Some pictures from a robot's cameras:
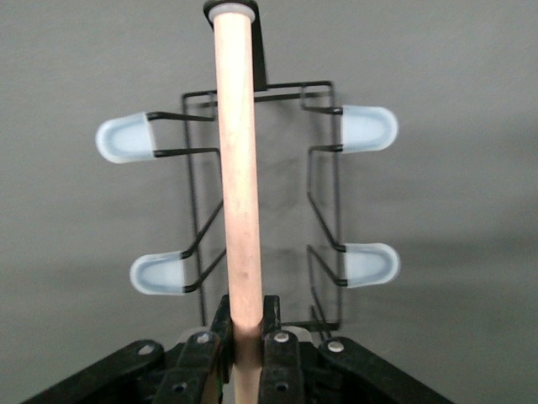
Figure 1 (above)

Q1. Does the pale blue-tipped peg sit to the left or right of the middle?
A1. right

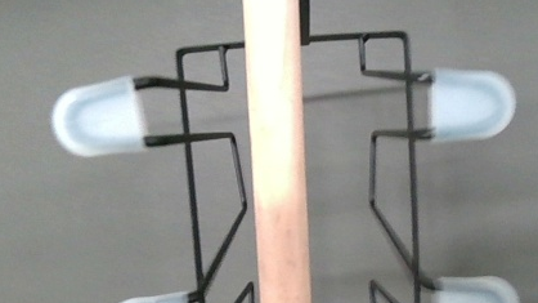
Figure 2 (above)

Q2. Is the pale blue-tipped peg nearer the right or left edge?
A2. left

